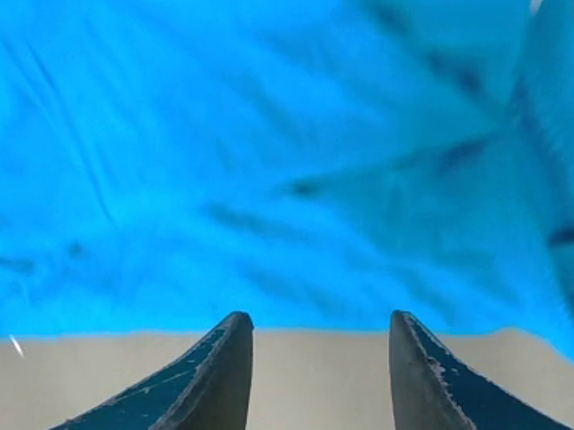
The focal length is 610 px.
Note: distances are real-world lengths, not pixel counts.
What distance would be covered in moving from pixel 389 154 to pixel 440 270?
1.60 inches

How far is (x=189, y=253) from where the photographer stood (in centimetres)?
24.3

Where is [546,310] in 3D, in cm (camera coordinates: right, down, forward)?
(7.4, 2.7, 16.7)

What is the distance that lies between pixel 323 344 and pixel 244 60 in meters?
0.113

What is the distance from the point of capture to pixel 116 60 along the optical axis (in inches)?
8.48

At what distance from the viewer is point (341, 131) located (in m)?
0.187

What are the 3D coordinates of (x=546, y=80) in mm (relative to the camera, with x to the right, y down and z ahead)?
(74, -38, 168)

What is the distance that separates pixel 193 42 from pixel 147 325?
12.7 centimetres

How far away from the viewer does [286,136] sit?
0.196 meters

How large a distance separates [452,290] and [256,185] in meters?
0.074

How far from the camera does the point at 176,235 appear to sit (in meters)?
0.242

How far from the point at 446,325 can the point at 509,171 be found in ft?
0.193

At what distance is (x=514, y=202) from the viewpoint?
17.2cm

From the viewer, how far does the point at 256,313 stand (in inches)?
9.42

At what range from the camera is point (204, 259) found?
0.240 metres

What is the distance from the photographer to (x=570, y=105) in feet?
0.552

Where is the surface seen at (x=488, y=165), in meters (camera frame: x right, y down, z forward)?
(0.060, -0.015, 0.176)

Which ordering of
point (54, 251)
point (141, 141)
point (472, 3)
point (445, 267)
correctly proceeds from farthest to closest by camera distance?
point (54, 251) → point (141, 141) → point (445, 267) → point (472, 3)

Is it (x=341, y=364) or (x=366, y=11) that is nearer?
(x=366, y=11)

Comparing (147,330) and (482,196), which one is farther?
(147,330)

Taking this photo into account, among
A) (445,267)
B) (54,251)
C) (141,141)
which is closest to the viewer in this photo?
(445,267)

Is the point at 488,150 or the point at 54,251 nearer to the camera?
the point at 488,150

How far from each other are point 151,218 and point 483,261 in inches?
4.86
